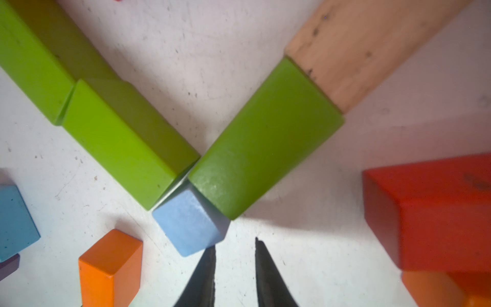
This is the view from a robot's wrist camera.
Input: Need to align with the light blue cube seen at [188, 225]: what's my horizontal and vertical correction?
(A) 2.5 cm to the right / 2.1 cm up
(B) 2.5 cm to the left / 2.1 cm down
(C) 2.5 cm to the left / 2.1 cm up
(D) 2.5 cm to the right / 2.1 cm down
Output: (C)
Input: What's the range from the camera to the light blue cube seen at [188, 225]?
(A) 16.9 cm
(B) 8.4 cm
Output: (B)
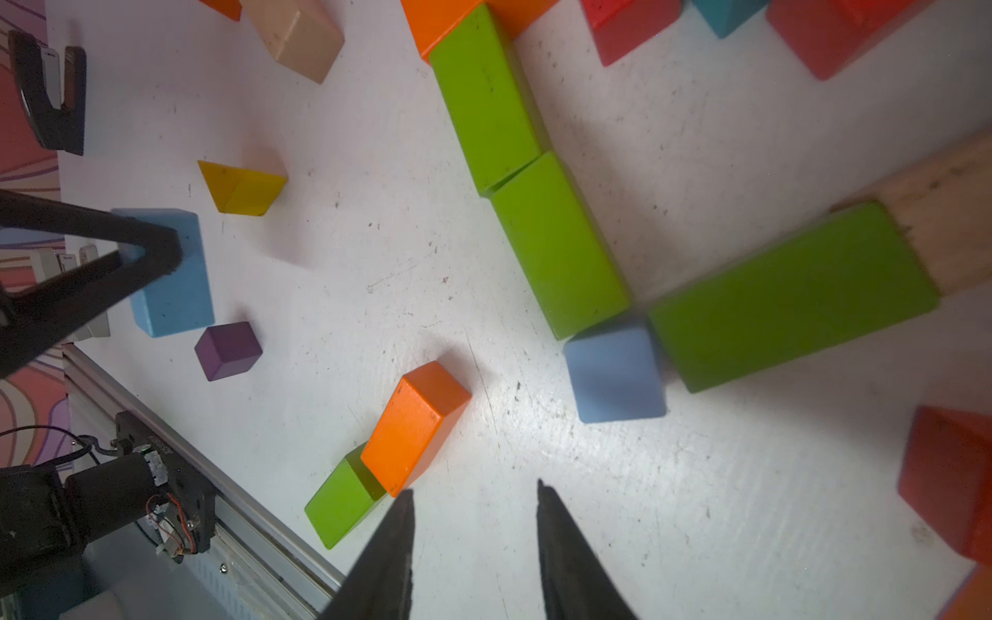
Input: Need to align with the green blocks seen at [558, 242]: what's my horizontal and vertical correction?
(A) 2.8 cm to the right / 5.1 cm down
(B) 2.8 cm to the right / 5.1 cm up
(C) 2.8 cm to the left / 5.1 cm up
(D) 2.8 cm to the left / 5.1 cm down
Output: (B)
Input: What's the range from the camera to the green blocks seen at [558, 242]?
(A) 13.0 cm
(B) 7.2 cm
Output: (A)
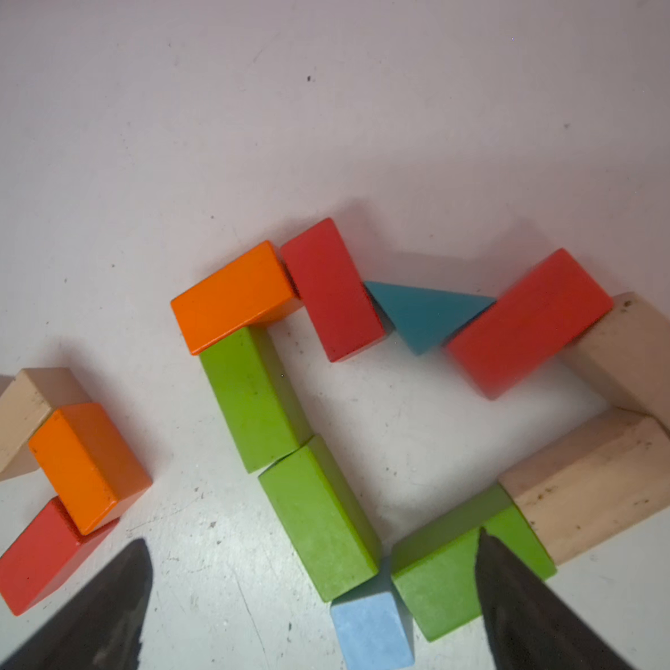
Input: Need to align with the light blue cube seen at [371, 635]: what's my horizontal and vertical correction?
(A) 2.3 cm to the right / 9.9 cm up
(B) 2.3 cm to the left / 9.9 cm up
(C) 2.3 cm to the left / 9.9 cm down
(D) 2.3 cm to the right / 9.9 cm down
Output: (D)
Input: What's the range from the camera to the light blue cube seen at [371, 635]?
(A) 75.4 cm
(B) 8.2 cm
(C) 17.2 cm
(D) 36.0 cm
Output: (C)
